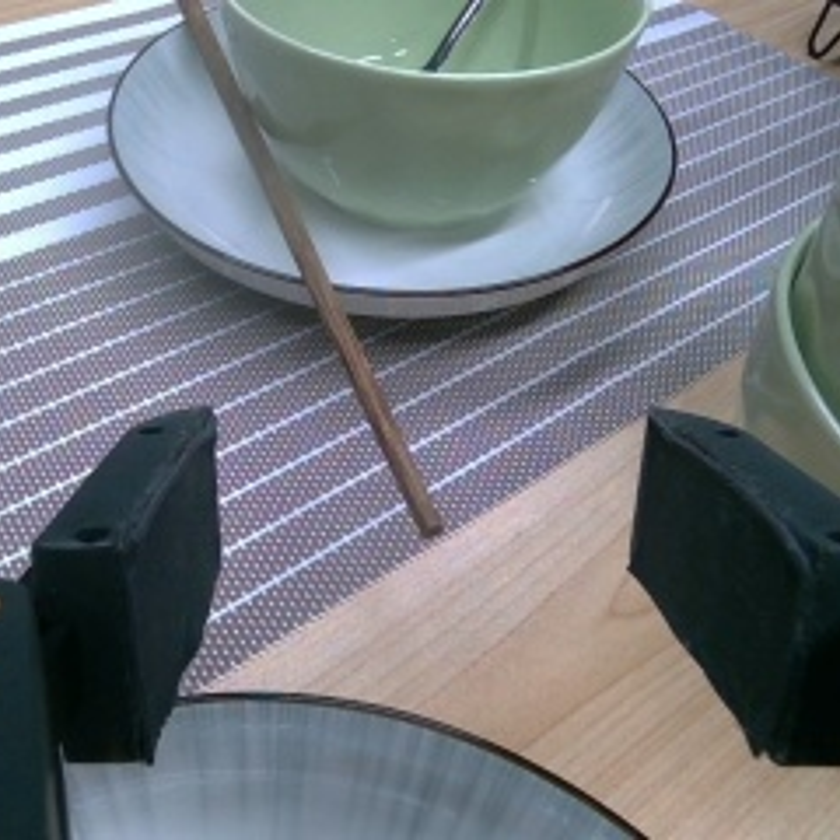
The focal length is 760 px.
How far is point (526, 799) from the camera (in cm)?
11.4
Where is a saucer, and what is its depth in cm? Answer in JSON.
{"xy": [428, 271], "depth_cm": 23.2}
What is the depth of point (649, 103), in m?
0.26
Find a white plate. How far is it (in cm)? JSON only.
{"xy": [278, 768], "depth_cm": 12.1}
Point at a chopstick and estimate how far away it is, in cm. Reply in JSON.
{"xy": [253, 141], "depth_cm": 21.6}
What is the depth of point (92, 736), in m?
0.07
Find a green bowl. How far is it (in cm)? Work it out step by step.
Pixel: (421, 148)
Edge pixels: (257, 113), (596, 113)
Span in the image = 596 - 257 = 339 px
Real span: about 9.3 cm
Depth = focal length * real span / span in the image = 760 * 9.3 / 339 = 20.8 cm
